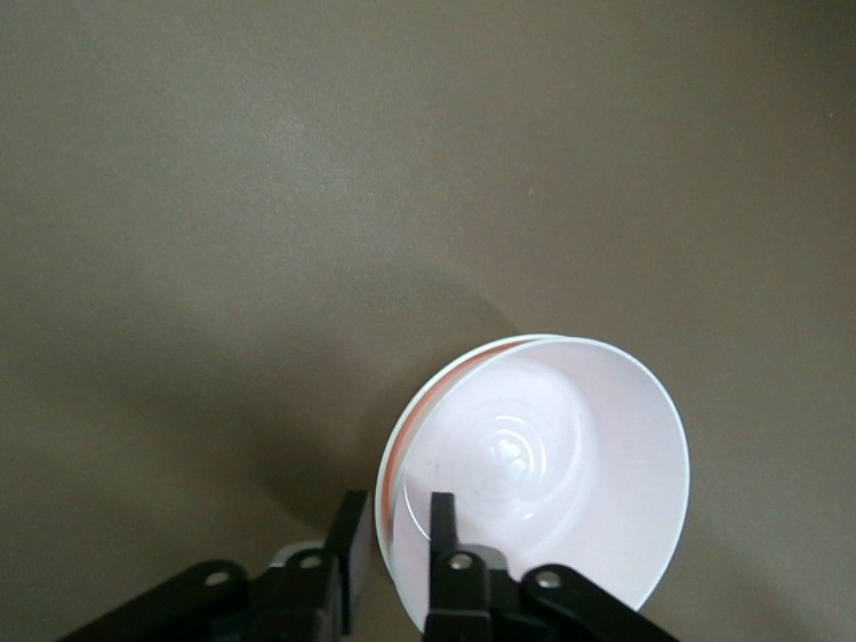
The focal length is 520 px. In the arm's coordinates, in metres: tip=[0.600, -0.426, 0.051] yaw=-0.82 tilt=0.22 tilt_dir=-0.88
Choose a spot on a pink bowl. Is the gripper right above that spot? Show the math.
Pink bowl: pixel (535, 456)
Going straight down, the gripper lands at: (392, 501)
Offset right in the picture ~ 0.064 m
Offset up in the picture ~ 0.001 m
Picture right, in the arm's axes = (cos(yaw), sin(yaw)) = (cos(-0.82), sin(-0.82)) = (0.682, -0.731)
Picture up, in the arm's axes = (-sin(yaw), cos(yaw)) = (0.731, 0.682)
Move = offset right * picture right + offset up * picture up = 0.064 * (0.682, -0.731) + 0.001 * (0.731, 0.682) = (0.044, -0.046) m
New position = tip + move = (0.600, -0.426) + (0.044, -0.046) = (0.644, -0.472) m
Length of the move = sqrt(0.044**2 + (-0.046)**2) = 0.064 m
Lined up (within 0.02 m)? 0.064 >= 0.02, so no
